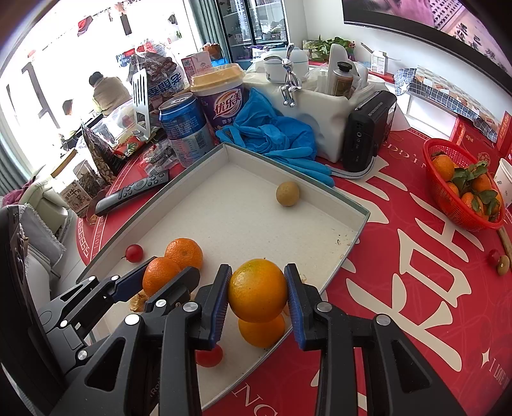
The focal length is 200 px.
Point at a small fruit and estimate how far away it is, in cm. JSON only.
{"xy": [287, 194], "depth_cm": 20.4}
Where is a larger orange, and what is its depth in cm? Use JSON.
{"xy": [256, 289], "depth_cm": 9.4}
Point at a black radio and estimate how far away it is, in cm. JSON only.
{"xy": [368, 124], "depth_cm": 17.2}
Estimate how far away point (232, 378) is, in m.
0.12
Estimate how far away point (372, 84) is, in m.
0.22
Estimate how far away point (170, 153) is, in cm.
31.3
